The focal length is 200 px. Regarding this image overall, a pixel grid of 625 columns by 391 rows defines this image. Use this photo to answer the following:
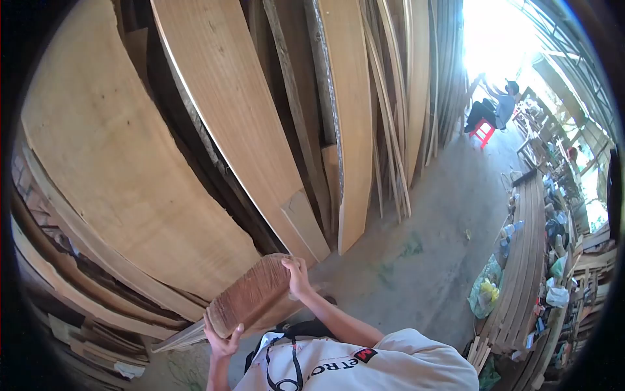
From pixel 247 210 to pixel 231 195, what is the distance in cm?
12.6

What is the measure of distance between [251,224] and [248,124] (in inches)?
24.80

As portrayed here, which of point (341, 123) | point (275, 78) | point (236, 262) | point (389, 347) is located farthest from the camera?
point (236, 262)

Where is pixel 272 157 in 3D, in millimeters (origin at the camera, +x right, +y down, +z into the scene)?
(-173, -137, 739)

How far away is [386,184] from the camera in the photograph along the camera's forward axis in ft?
5.83

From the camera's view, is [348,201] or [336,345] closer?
[336,345]

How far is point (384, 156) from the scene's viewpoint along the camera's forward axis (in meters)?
1.67

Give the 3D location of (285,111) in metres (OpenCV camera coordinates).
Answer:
(-0.125, -0.311, 0.707)

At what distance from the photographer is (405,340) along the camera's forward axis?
0.24 m

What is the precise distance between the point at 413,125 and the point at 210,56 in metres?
1.31

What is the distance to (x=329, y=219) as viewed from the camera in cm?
140.0

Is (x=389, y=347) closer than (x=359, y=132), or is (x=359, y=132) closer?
(x=389, y=347)

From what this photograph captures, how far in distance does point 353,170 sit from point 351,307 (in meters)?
1.05

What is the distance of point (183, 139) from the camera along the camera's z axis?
65.9cm

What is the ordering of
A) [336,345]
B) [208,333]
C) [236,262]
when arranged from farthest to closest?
[236,262], [208,333], [336,345]

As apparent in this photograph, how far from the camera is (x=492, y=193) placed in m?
1.81

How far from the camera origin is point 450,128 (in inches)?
86.70

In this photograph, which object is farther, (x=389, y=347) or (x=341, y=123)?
(x=341, y=123)

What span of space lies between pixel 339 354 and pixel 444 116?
8.515 ft

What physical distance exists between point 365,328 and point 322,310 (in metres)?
0.11

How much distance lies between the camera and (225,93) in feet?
1.60

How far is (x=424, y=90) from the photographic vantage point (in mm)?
1149

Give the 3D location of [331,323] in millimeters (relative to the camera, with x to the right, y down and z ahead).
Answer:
(32, 302, 395)
